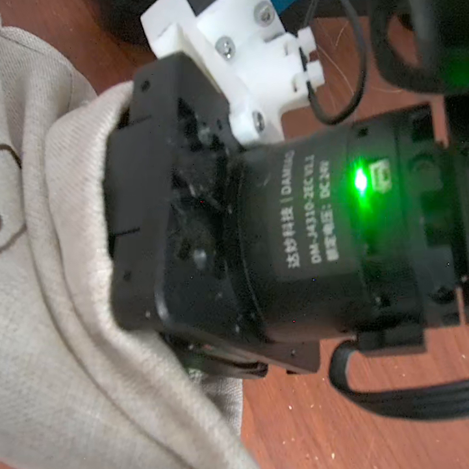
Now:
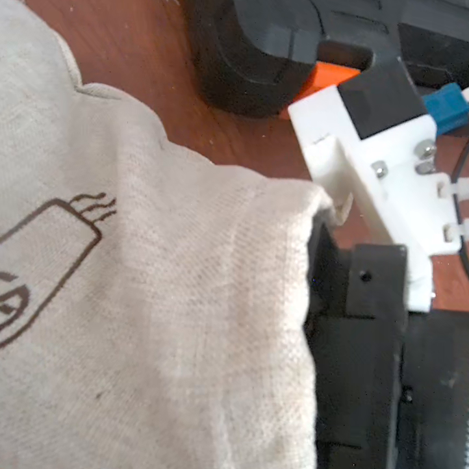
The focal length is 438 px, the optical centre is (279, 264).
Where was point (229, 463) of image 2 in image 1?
moved
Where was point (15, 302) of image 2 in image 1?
moved
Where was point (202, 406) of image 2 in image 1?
moved
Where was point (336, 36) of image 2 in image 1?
out of view
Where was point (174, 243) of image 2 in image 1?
moved
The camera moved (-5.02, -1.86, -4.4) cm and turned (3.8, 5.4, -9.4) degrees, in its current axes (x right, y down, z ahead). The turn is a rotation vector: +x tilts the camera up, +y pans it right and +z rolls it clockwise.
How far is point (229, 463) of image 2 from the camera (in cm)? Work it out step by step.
In image 1: it moved, so can't triangulate
Depth ≈ 8.8 cm
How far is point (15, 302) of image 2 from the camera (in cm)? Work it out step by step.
In image 1: it moved, so can't triangulate
Depth ≈ 11.9 cm
